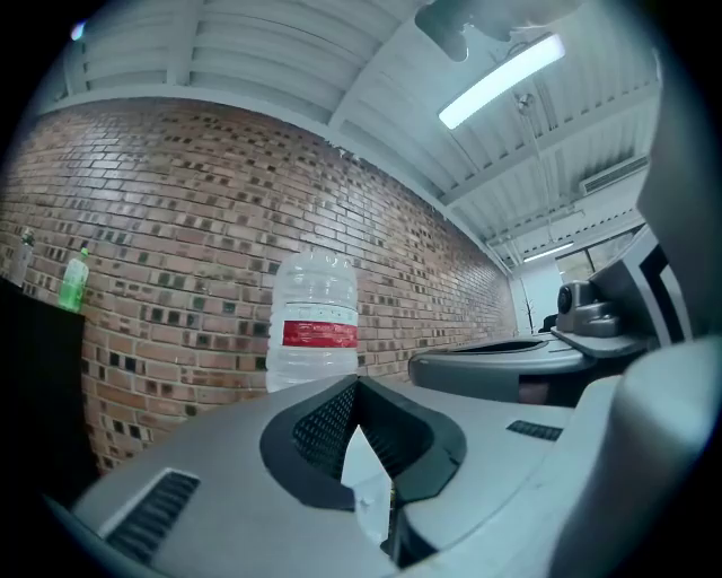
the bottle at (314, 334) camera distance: 36 centimeters.
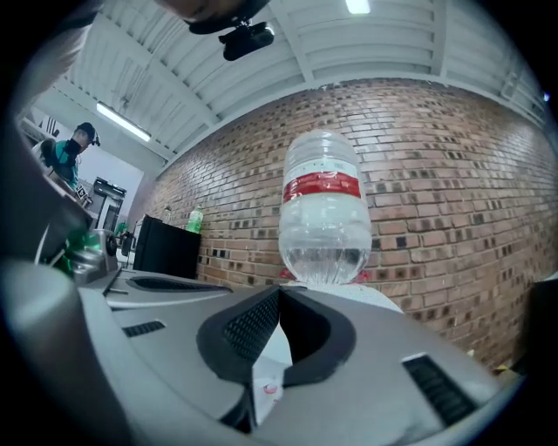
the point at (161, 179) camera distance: 212 centimeters.
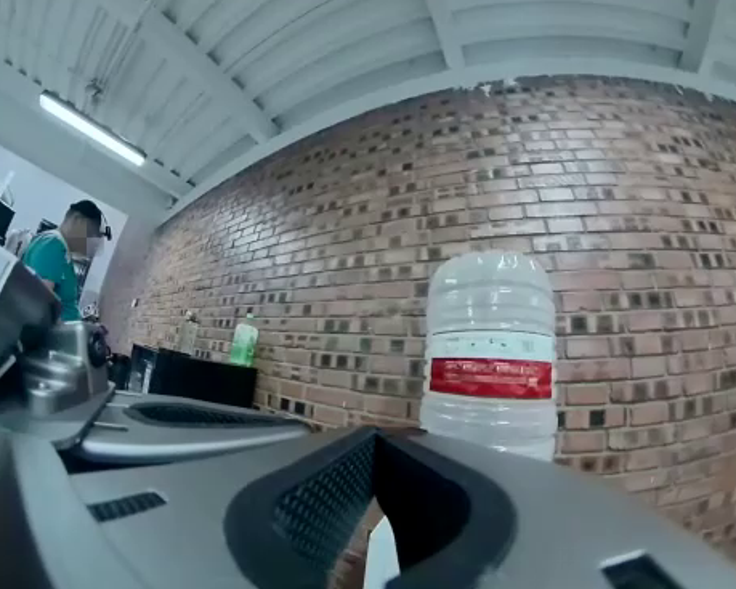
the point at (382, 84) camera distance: 131 centimeters.
